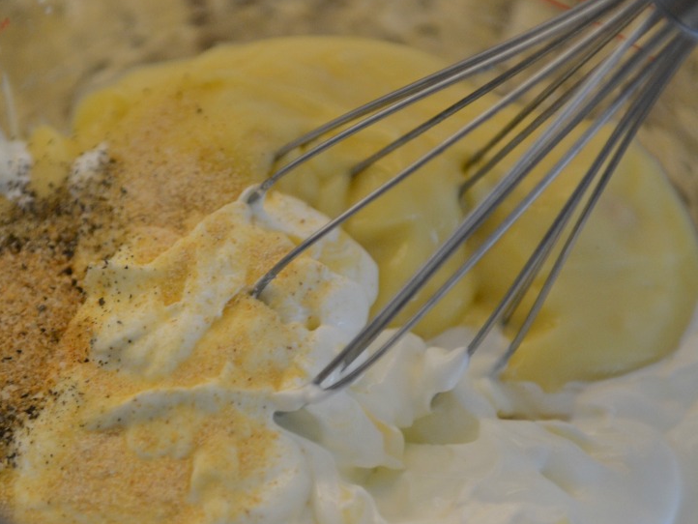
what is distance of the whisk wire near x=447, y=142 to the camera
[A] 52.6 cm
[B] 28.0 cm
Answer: B
